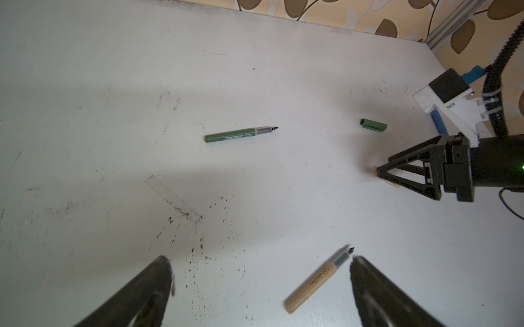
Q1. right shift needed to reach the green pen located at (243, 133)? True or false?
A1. False.

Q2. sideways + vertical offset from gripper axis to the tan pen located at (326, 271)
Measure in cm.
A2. The alignment correction needed for the tan pen located at (326, 271) in gripper coordinates is 8.7 centimetres to the right and 13.9 centimetres down.

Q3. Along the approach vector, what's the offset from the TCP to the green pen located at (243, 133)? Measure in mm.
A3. The green pen located at (243, 133) is 220 millimetres ahead.

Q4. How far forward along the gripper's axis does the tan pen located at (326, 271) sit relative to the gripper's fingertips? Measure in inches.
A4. 3.6 inches in the pointing direction.

